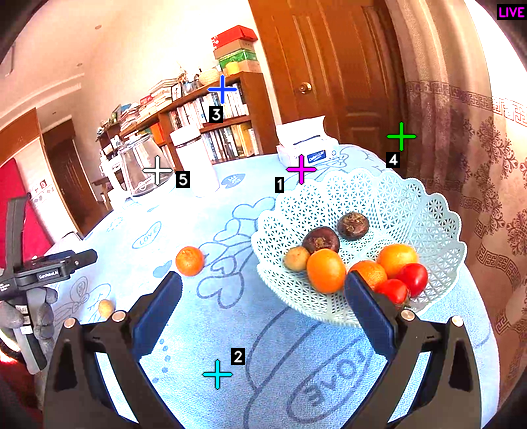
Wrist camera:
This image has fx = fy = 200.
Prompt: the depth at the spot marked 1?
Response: 17 inches

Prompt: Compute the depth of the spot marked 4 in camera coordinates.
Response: 36 inches

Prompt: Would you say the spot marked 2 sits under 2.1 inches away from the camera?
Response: No

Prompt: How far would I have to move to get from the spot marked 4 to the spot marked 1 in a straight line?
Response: 37 inches

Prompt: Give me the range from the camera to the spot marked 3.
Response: 42 inches

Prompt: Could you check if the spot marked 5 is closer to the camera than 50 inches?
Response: Yes

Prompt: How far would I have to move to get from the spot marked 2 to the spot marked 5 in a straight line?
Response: 21 inches

